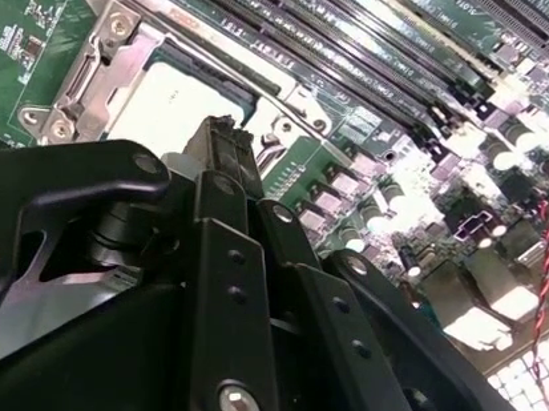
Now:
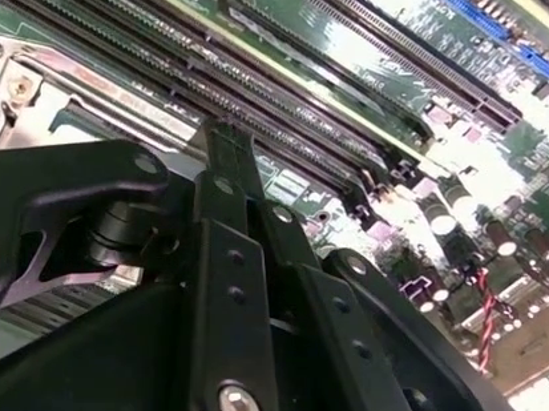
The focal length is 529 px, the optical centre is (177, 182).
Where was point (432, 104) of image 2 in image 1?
[501, 43]
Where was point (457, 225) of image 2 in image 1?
[514, 165]
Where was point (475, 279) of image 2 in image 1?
[535, 212]
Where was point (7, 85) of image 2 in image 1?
[106, 24]
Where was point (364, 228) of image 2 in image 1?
[436, 160]
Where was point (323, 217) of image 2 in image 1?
[390, 156]
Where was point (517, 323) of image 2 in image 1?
out of view
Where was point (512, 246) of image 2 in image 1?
out of view
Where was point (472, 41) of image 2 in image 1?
out of view
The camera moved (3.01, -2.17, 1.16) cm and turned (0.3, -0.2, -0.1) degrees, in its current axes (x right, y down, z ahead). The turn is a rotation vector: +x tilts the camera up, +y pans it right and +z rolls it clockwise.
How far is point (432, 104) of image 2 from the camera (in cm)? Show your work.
Same point in image 1: (501, 43)
Lens distortion: small
Corrected for the turn = (501, 43) rotated by (-0.3, 0.2, 0.1) degrees = (503, 46)
Parallax in x = 503 − 432 = 71 px
Pixels from centre = 503 − 177 = 326 px
Depth = (focal length × move right − pixels from centre × move ahead) / parallax = (529 × 3.01 − 326 × 1.16) / 71 = (1592.29 − 378.16) / 71 = 1214.13 / 71 = 17.1 cm
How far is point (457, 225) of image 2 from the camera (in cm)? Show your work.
Same point in image 1: (514, 165)
Lens distortion: small
Corrected for the turn = (514, 165) rotated by (-0.3, 0.2, 0.1) degrees = (517, 168)
Parallax in x = 517 − 457 = 60 px
Pixels from centre = 517 − 177 = 340 px
Depth = (focal length × move right − pixels from centre × move ahead) / parallax = (529 × 3.01 − 340 × 1.16) / 60 = (1592.29 − 394.4) / 60 = 1197.89 / 60 = 20.0 cm
